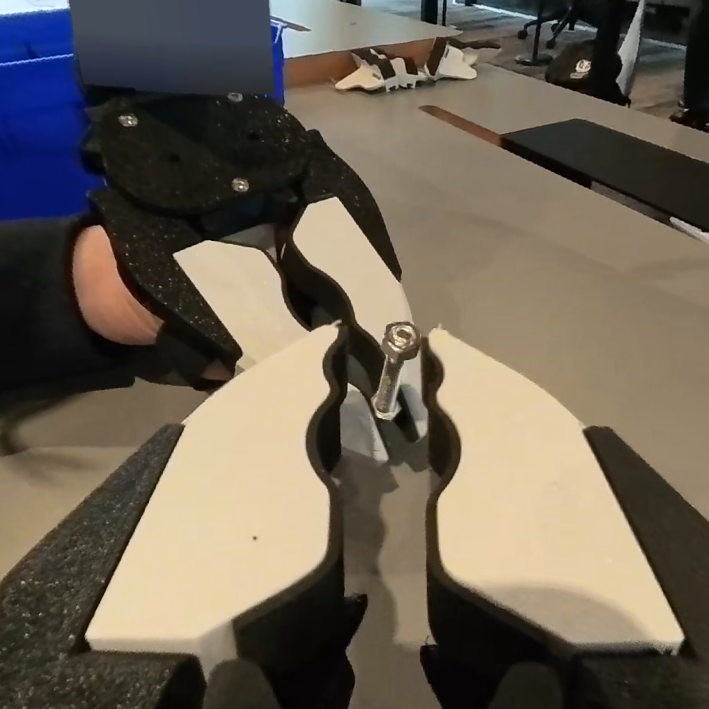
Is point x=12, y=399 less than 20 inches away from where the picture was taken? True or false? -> true
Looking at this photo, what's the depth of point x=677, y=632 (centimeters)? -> 6.0
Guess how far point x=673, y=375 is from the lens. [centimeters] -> 24.7
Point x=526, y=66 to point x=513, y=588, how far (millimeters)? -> 4072
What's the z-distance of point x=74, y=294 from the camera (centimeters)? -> 24.1
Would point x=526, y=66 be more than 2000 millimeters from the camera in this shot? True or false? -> true
